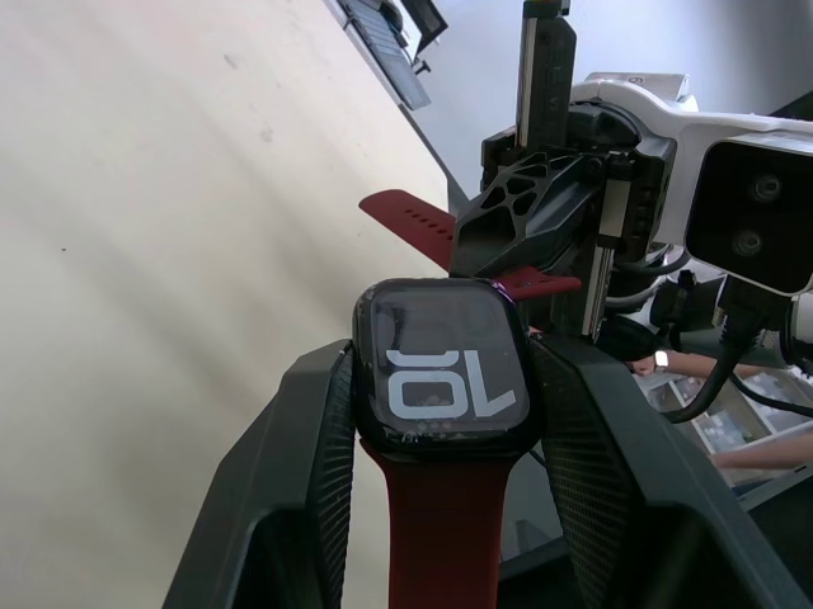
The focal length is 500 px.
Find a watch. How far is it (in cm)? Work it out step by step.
Position in the image: (447, 405)
Edge pixels: (362, 444), (532, 444)
Span in the image = 532 - 362 = 170 px
Real span ≈ 2.9 cm
Depth = focal length · real span / span in the image = 500 · 2.9 / 170 = 8.5 cm
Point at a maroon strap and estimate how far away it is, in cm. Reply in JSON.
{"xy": [445, 504], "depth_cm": 8.7}
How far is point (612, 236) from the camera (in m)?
0.156
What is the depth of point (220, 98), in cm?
27.3
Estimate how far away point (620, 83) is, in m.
0.162
